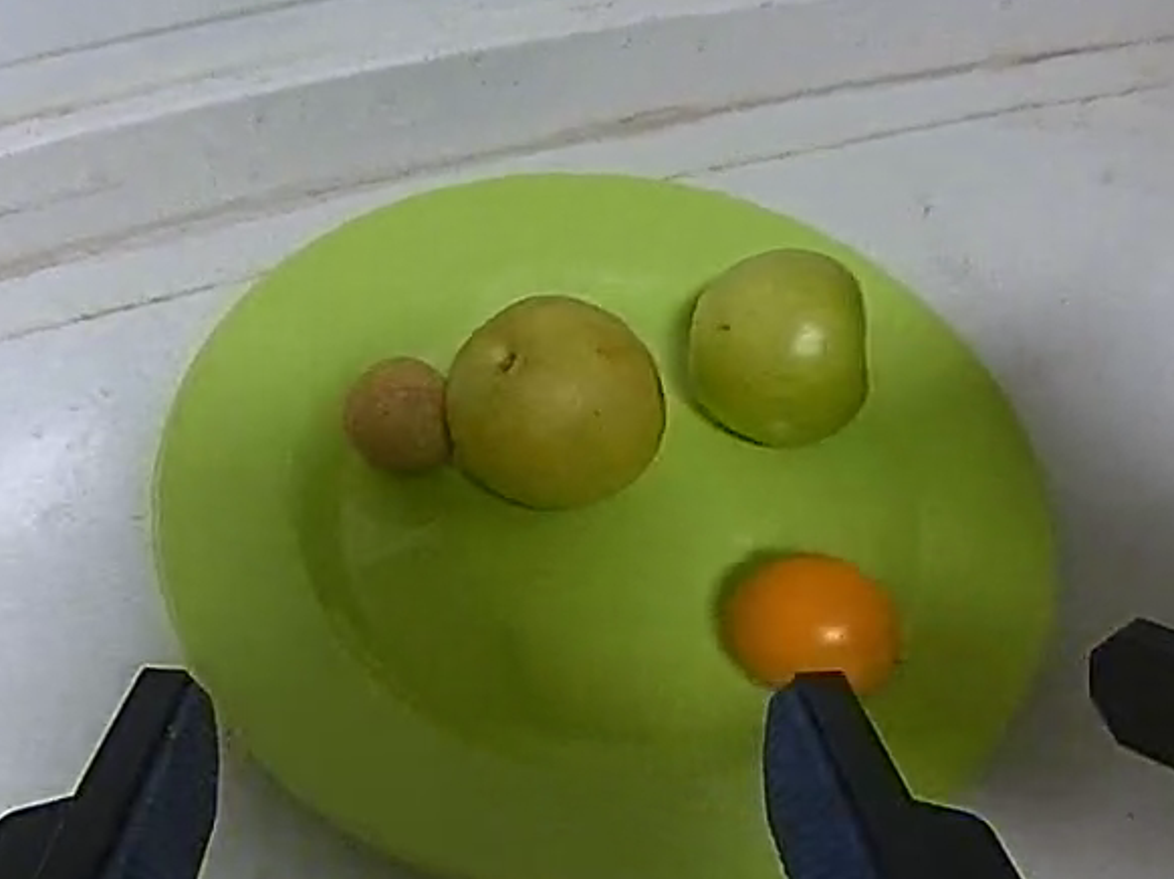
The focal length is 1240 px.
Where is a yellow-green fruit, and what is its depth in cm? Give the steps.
Position in the image: (555, 392)
Edge pixels: (446, 403), (664, 403)
Apparent size = 664 - 446 = 218 px
True size ≈ 5.0 cm
Depth = focal length * true size / apparent size = 1240 * 5.0 / 218 = 28.4 cm
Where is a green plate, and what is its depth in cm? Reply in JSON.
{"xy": [477, 684], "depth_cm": 27.2}
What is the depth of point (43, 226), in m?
0.359
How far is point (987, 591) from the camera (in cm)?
28.1
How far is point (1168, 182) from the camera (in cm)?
43.0
